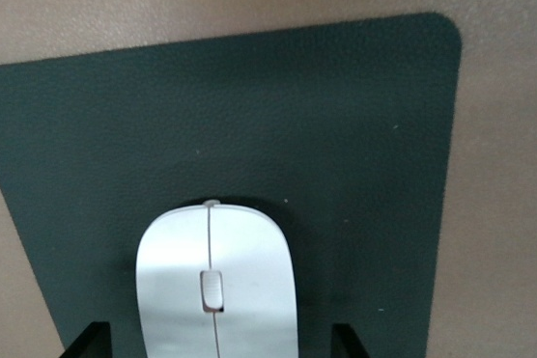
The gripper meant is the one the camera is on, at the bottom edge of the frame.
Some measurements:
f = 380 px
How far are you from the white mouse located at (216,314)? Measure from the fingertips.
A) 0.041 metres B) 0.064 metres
A
